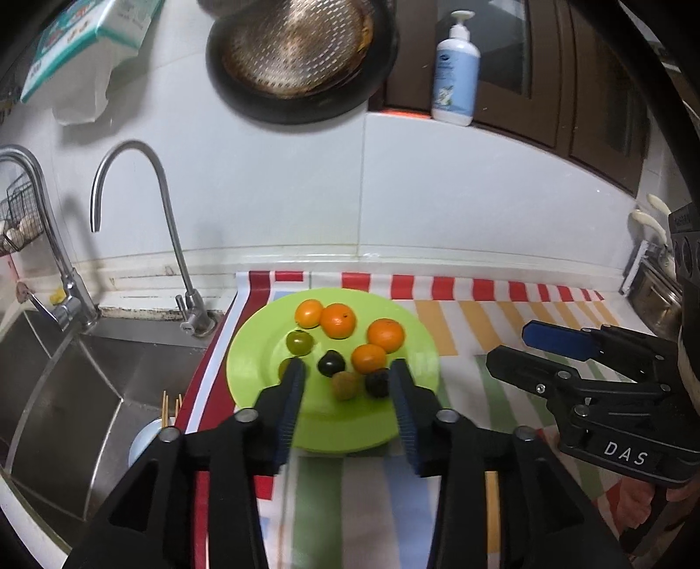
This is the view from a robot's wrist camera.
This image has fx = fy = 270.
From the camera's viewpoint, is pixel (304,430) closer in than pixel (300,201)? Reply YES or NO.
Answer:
YES
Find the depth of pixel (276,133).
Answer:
approximately 27.6 cm
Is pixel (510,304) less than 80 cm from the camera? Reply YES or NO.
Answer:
YES
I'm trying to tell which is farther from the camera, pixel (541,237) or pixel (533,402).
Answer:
pixel (541,237)
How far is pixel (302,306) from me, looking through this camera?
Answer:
approximately 30.5 cm
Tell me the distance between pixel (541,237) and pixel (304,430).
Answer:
approximately 46.3 cm
